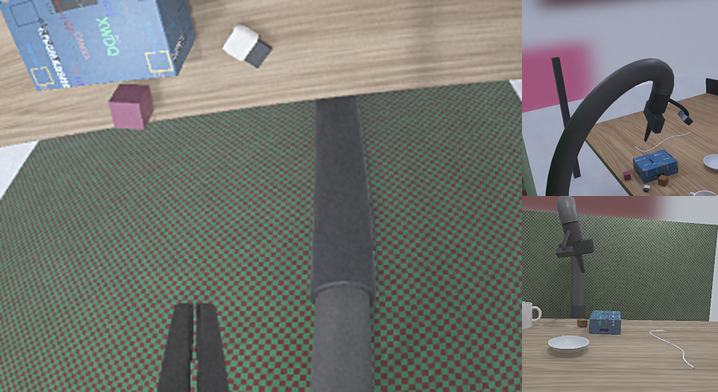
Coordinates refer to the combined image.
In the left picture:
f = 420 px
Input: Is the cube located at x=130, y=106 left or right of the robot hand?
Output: Left
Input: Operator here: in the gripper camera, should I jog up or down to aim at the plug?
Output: Up
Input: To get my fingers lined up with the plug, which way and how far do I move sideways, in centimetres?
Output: Right by 4 centimeters
